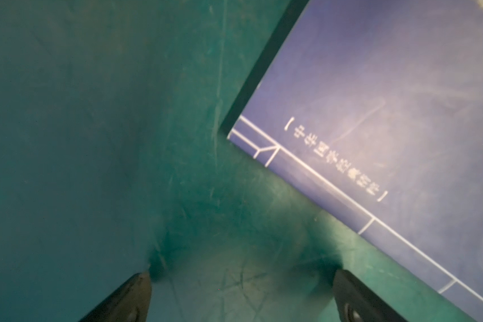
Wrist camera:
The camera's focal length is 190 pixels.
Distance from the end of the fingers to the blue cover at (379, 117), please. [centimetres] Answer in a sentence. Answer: Right now, the blue cover at (379, 117) is 8.6 cm from the gripper tips.
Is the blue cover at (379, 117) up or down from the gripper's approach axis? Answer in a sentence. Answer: For pointing at the blue cover at (379, 117), the required vertical shift in the end effector's frame is up.
